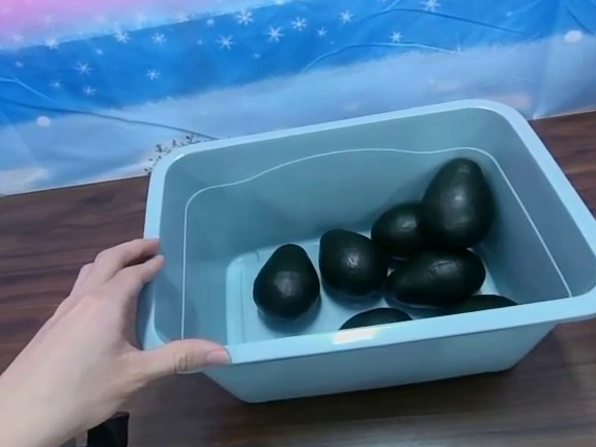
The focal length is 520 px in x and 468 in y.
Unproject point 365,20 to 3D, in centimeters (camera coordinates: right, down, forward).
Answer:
(7.5, -25.0, 56.7)

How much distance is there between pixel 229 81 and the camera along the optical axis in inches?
23.77

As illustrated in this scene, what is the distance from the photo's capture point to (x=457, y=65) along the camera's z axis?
0.62m

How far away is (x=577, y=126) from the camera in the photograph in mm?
665

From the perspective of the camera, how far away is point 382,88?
2.083ft

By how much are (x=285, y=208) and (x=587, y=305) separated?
0.33m

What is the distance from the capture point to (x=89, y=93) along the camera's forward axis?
586 mm

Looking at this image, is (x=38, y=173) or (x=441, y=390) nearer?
(x=441, y=390)

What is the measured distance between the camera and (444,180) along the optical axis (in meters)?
0.48

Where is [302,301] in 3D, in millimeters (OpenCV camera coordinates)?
(3, 81, 496)

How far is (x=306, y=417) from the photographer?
0.48m

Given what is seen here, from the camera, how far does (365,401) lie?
485 millimetres

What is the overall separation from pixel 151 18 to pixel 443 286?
0.42 meters

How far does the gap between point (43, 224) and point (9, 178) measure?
0.269 ft

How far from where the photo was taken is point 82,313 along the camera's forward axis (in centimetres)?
28.5

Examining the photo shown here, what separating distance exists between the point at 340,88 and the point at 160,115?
22.5 centimetres

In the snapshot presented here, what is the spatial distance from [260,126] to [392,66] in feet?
0.59

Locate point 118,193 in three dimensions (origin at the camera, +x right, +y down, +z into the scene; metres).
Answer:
(-0.241, -0.045, 0.684)

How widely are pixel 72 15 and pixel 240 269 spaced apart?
342 millimetres
